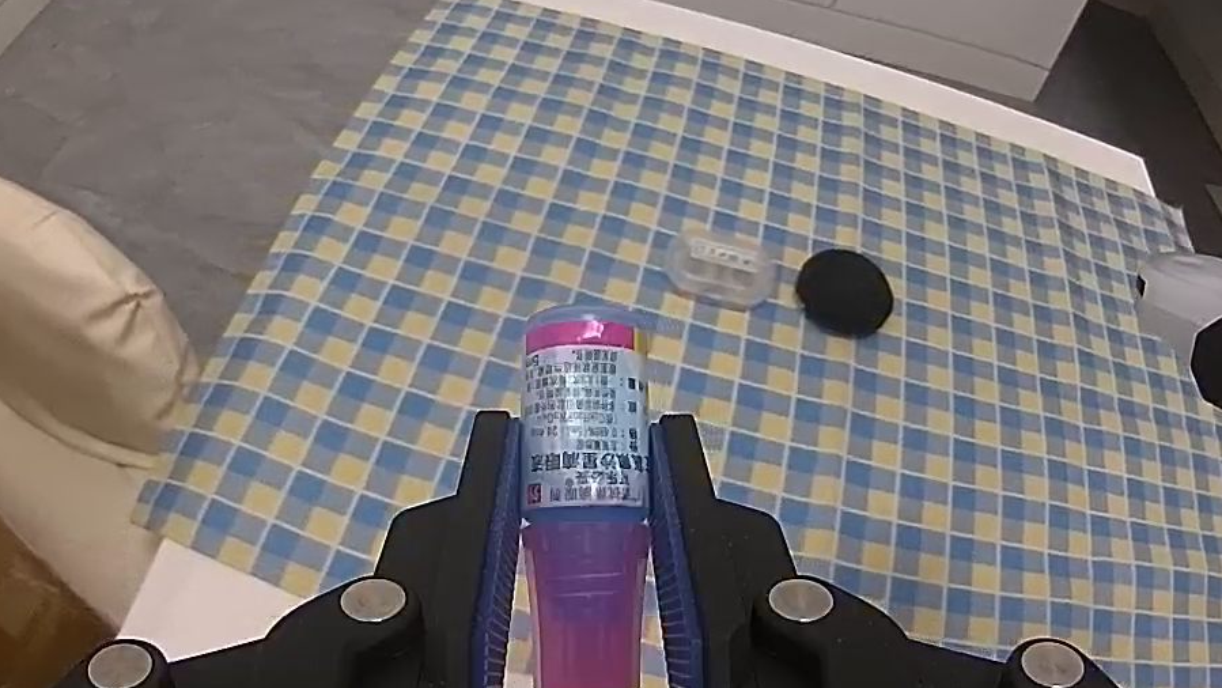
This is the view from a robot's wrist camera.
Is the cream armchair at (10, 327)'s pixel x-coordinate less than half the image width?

yes

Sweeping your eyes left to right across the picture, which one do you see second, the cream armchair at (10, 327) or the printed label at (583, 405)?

the printed label

